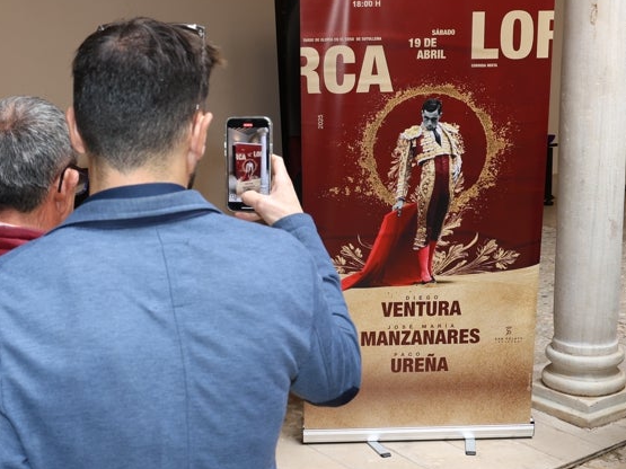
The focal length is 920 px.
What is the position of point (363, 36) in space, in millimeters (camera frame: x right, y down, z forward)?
(186, -751, 3593)

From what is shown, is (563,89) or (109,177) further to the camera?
(563,89)

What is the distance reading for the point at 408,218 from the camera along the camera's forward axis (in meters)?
3.76

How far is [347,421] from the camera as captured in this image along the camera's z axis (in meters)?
3.93

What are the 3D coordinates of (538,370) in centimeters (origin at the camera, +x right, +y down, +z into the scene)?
(113, 69, 481)

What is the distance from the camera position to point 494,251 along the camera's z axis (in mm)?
3833

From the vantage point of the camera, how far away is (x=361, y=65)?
3.61 m

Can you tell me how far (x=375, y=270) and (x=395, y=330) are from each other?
0.90 feet

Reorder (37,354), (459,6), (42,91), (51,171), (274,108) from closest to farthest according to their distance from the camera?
(37,354) < (51,171) < (459,6) < (42,91) < (274,108)

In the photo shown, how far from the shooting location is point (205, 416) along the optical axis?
106cm

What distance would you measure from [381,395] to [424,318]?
0.38 metres

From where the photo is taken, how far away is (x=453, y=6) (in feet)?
11.9

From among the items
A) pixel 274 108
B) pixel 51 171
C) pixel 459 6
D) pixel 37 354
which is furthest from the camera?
pixel 274 108

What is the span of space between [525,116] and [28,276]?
300cm

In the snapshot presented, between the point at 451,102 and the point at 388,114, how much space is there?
249mm

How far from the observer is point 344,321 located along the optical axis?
4.13ft

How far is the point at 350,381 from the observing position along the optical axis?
1.27 meters

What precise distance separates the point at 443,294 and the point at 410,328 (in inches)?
7.7

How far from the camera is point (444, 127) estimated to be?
3713 mm

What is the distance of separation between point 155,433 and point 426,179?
9.23 feet

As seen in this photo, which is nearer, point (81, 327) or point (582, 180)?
point (81, 327)

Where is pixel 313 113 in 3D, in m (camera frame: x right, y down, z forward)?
(-0.01, -0.47, 3.64)
